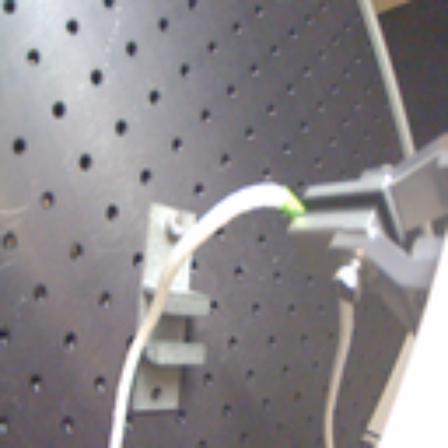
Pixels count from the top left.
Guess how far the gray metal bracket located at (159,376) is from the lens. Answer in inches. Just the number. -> 8.0
